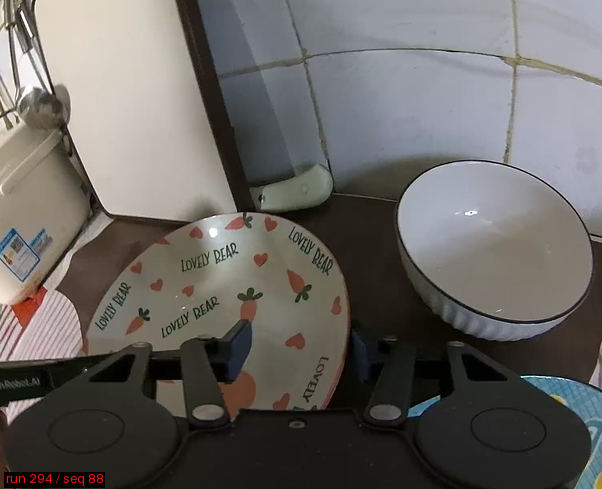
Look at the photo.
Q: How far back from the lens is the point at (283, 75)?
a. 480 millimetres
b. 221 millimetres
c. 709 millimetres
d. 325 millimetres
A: b
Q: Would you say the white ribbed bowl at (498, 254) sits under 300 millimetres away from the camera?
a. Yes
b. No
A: a
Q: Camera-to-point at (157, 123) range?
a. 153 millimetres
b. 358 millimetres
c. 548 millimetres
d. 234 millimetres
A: d
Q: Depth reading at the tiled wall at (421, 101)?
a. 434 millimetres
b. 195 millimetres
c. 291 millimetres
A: b
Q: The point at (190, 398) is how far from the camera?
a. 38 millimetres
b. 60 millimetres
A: b
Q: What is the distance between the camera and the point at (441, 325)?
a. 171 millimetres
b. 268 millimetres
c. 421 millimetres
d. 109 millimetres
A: a
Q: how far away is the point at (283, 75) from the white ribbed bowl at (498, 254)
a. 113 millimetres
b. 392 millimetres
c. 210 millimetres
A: c
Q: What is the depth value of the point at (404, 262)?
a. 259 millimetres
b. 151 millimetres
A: b
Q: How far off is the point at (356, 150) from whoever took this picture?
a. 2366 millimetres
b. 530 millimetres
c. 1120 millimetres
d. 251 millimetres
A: d
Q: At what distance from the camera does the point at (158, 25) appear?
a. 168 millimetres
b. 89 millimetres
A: a
